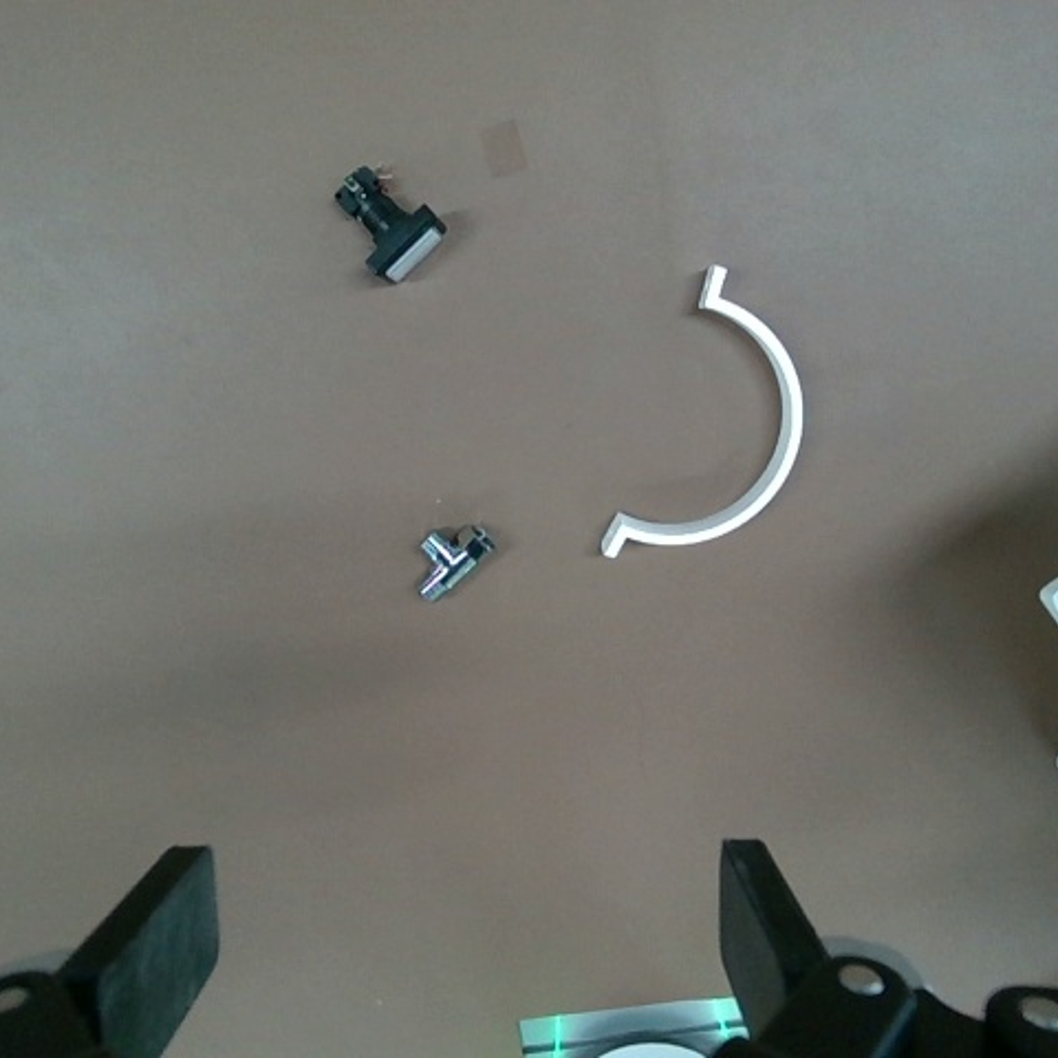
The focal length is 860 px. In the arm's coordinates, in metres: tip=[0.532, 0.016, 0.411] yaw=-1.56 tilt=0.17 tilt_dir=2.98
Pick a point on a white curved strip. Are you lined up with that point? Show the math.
White curved strip: at (668, 534)
Where the gripper would land: (528, 472)
Error right in the picture ~ 0.092 m
Error up in the picture ~ -0.041 m
Picture right, in the arm's axes = (cos(yaw), sin(yaw)) = (cos(-1.56), sin(-1.56)) = (0.011, -1.000)
Picture up, in the arm's axes = (-sin(yaw), cos(yaw)) = (1.000, 0.011)
Move = error right * picture right + error up * picture up = 0.092 * (0.011, -1.000) + (-0.041) * (1.000, 0.011) = (-0.040, -0.092) m
Target = tip + move = (0.532, 0.016) + (-0.040, -0.092) = (0.492, -0.076) m
Length of the move = sqrt((-0.040)**2 + (-0.092)**2) = 0.100 m
Lined up (within 0.02 m)? 0.100 >= 0.02, so no
